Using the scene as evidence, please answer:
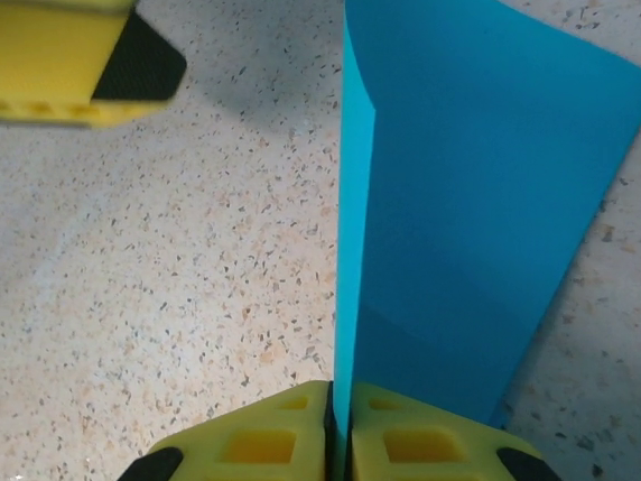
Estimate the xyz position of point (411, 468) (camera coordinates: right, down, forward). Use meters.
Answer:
(0.012, 0.030, 0.058)

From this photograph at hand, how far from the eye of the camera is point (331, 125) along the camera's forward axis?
0.590 feet

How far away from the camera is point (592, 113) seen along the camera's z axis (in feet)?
0.412

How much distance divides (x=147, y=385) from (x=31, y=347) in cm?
9.7

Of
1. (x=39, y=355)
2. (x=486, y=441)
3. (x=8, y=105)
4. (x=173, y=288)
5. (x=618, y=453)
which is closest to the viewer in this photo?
(x=486, y=441)

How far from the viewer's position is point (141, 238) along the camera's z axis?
0.218m

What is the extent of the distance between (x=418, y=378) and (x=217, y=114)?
16.5cm

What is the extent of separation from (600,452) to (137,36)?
0.512 feet

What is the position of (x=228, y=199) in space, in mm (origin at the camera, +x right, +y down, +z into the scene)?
(-41, -18, 196)

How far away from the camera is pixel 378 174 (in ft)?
0.495

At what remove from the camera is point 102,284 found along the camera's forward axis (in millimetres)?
220

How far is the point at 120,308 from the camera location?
0.205 m

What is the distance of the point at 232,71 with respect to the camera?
233 millimetres

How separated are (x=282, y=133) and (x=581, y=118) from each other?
115 mm

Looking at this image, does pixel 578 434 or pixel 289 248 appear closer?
pixel 578 434

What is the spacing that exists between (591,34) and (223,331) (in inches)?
6.37

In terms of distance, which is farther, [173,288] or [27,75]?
[173,288]

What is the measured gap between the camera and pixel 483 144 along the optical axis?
0.139 m

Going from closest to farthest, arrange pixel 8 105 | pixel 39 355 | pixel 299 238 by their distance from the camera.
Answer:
1. pixel 8 105
2. pixel 299 238
3. pixel 39 355

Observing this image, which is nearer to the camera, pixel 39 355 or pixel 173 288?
pixel 173 288

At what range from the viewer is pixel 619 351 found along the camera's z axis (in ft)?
0.335

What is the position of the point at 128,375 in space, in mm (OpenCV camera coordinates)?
(-81, 57, 186)

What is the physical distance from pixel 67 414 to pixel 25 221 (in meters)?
0.155
